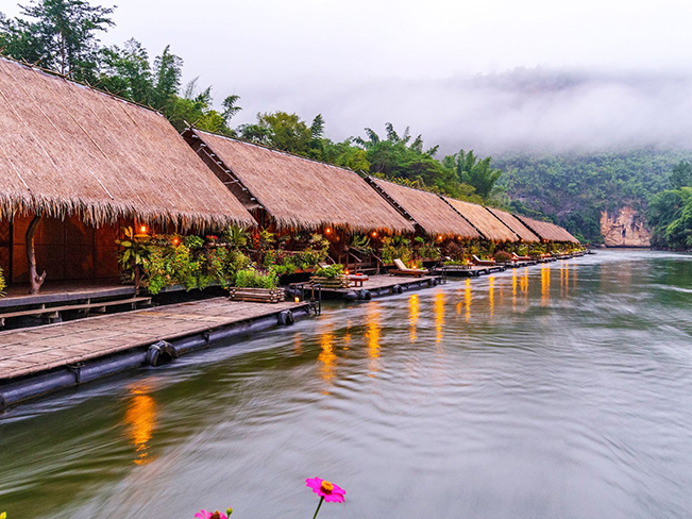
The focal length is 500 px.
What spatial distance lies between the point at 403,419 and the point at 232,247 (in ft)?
29.3

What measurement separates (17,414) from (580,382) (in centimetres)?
721

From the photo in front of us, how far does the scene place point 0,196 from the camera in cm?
769

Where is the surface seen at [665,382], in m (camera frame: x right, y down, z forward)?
(4.58, 1.75, 7.33)

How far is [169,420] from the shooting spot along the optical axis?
568cm

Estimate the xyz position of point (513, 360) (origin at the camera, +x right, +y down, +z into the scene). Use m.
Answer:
(2.86, 1.70, 8.65)

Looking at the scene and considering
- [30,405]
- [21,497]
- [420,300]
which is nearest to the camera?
[21,497]

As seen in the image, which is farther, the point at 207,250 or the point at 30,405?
the point at 207,250

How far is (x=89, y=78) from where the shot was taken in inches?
1247

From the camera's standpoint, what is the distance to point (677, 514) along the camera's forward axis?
4118mm

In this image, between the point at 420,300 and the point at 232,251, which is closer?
the point at 232,251

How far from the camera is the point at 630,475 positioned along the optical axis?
184 inches

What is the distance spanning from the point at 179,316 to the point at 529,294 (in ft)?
45.5

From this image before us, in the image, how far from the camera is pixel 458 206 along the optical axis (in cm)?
3742

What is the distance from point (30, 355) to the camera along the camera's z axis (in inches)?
247

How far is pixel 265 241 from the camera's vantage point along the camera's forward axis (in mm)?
15252

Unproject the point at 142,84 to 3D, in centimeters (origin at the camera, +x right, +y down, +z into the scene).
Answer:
(-1364, -1175, 3297)

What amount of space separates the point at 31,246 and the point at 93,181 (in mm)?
1616

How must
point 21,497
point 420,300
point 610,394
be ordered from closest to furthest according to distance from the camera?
point 21,497, point 610,394, point 420,300

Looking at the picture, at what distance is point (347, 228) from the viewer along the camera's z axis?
60.7 feet

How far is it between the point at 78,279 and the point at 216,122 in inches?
992

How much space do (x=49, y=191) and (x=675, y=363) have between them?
36.0 feet

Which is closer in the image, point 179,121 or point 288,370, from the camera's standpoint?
point 288,370
